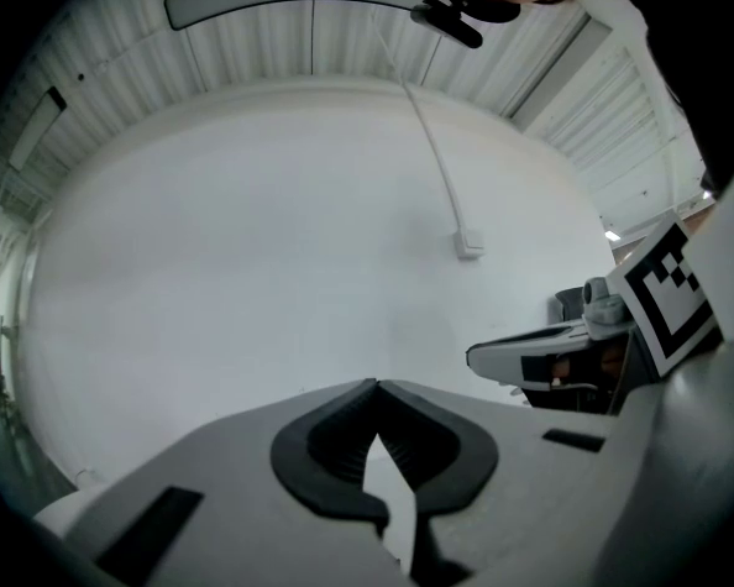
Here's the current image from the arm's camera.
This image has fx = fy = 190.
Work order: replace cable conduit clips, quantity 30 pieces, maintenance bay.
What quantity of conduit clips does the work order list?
30 pieces
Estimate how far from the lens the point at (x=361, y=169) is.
58.5 centimeters.
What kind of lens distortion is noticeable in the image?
Strong fisheye curvature
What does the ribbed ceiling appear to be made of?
Corrugated metal
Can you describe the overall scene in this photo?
A wide-angle view shows a gripper with black-lined jaws in the foreground, facing a large plain white wall. A conduit runs down the wall to a small white box, beneath a ribbed ceiling. On the right there is another grey device and a black-and-white square-patterned marker.
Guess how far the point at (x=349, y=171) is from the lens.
57.5 centimeters.
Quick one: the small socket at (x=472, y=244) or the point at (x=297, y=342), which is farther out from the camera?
The small socket at (x=472, y=244).
